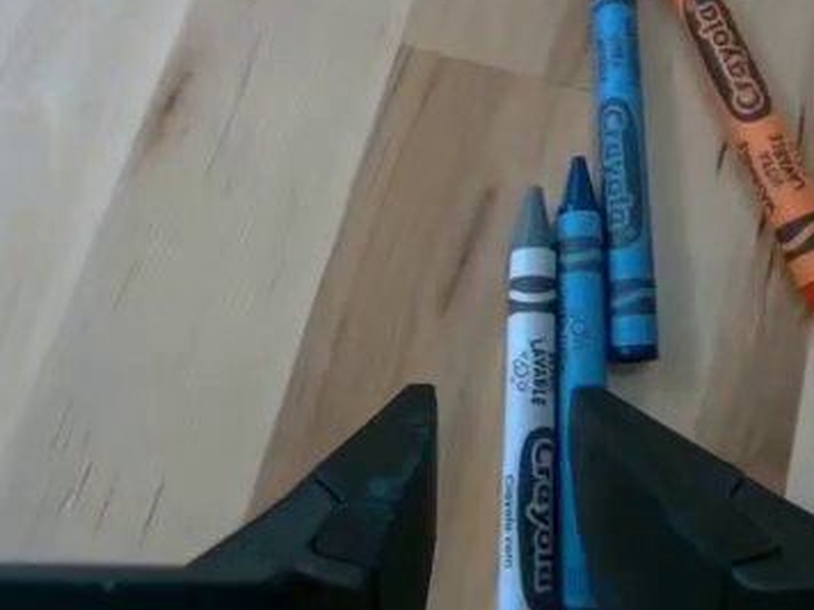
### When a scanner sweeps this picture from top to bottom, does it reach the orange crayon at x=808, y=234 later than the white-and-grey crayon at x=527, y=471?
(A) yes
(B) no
(B) no

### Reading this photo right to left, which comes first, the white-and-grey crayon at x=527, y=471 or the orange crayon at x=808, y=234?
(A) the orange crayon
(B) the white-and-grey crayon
(A) the orange crayon

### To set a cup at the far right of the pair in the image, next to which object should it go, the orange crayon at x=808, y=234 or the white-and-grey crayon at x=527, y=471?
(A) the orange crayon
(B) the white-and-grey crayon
(A) the orange crayon

